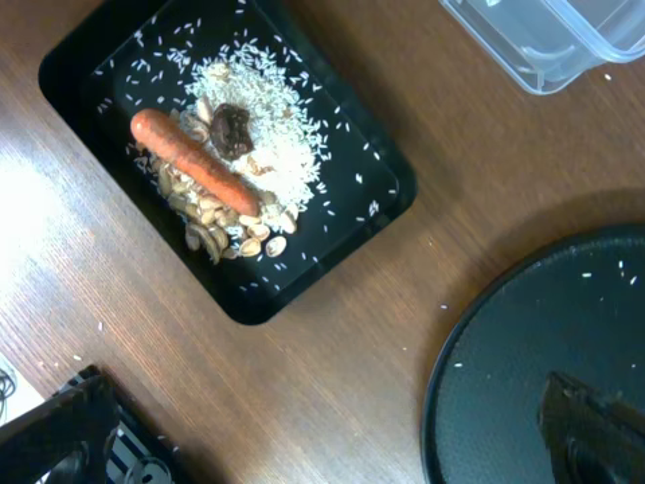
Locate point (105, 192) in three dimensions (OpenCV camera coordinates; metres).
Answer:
(-0.191, -0.043, 0.388)

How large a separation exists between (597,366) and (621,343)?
0.094 ft

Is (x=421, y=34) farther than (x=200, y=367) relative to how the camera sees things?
No

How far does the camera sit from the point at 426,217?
37.4cm

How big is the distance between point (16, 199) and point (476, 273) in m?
0.412

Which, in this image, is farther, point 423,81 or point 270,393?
point 270,393

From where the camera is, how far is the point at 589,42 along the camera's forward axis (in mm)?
256

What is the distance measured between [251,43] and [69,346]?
0.316m

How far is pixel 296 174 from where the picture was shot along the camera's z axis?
1.216 feet

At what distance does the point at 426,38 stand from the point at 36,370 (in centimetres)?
45.7

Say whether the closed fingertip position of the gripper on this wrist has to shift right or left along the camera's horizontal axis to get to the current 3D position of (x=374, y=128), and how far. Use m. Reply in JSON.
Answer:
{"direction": "right", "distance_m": 0.041}

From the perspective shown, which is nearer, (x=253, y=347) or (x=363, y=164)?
(x=363, y=164)

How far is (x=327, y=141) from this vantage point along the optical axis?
0.369 m

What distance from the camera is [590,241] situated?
0.360 metres

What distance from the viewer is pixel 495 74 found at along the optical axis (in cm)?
35.9

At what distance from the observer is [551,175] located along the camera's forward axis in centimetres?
36.4

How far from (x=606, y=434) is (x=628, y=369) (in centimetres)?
38.1

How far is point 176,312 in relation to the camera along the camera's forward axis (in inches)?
15.54

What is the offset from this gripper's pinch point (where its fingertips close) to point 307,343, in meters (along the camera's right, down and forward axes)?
(-0.015, 0.057, 0.296)

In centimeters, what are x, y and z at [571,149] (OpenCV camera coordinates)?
(21.0, -7.8, 36.1)

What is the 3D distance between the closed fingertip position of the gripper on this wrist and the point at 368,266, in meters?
0.289

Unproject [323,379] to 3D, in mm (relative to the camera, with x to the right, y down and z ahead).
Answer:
(1, 124, 394)

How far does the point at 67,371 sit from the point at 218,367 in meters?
0.142

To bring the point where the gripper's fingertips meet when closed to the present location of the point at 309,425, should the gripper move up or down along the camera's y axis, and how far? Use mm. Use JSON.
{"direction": "down", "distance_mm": 134}

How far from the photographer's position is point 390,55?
14.29 inches
